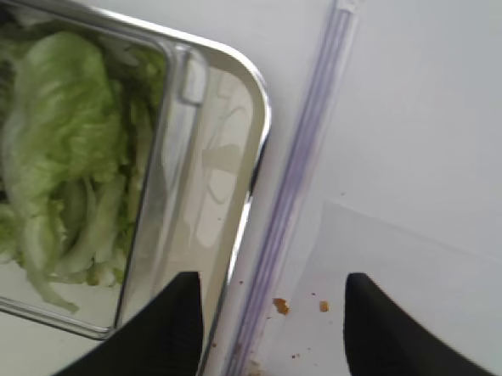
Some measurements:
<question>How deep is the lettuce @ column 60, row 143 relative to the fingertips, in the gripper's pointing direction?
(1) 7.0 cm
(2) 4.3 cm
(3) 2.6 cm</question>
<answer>1</answer>
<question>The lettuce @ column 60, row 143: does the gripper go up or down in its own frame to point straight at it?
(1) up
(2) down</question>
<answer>1</answer>
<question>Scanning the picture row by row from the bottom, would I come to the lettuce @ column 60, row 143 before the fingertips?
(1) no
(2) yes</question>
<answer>1</answer>
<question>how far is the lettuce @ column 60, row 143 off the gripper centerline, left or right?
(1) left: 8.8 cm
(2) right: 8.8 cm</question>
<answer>1</answer>
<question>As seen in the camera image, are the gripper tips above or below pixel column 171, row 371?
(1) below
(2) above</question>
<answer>2</answer>
